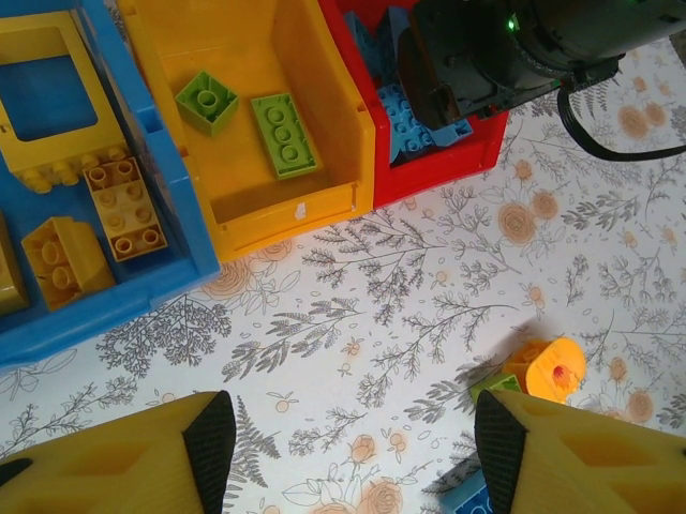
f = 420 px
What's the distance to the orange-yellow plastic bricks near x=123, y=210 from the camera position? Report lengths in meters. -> Approximately 0.26 m
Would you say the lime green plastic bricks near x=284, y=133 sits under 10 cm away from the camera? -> No
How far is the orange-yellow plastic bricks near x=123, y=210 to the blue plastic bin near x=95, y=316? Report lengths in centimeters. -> Approximately 8 cm
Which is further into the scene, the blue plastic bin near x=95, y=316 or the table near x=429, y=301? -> The table
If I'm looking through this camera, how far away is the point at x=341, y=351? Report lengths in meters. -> Approximately 0.31 m
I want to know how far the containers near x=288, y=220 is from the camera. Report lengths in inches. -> Approximately 11 in
